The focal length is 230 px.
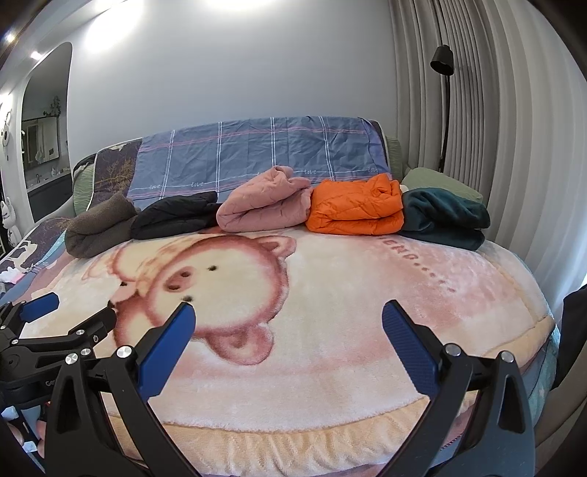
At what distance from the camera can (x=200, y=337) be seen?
26.6 cm

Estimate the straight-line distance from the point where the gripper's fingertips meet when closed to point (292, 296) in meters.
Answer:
0.21

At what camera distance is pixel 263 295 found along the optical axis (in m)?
0.34

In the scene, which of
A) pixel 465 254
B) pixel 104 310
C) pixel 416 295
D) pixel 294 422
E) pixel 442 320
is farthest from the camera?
pixel 465 254

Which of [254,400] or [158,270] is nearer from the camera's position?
[254,400]

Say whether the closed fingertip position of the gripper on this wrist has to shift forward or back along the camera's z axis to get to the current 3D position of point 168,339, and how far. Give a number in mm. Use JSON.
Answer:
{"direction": "back", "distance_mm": 51}

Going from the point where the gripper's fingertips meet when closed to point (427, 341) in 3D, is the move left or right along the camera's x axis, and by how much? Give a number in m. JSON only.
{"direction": "right", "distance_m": 0.052}

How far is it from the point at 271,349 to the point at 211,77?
61.21 inches

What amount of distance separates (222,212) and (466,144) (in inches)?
47.80

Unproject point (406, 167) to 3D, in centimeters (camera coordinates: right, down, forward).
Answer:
(83.6, -51.8, 141.3)

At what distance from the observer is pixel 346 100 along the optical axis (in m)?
1.31

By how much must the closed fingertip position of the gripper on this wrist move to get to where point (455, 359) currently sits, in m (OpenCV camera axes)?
(0.056, 0.005, -0.075)

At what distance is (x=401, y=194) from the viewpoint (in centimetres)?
50.6

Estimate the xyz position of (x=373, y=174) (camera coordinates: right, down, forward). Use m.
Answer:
(0.465, -0.360, 1.172)

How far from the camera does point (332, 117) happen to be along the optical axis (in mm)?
1236

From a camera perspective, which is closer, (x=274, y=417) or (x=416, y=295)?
(x=274, y=417)

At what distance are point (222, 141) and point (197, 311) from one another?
111.2 cm

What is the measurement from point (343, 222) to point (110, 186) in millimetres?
1453

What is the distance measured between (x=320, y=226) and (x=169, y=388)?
42.4 centimetres

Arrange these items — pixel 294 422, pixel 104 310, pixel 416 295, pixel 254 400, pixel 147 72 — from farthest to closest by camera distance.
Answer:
pixel 147 72 > pixel 416 295 > pixel 254 400 > pixel 294 422 > pixel 104 310

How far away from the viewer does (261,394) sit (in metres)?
0.20

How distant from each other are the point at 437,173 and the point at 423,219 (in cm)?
78.2

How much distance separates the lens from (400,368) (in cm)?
20.5

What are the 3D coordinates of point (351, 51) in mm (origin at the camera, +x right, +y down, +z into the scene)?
(440, -1348, 1158)

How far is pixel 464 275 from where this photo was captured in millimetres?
315

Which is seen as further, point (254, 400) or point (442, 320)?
point (442, 320)

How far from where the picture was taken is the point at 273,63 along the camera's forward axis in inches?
45.34
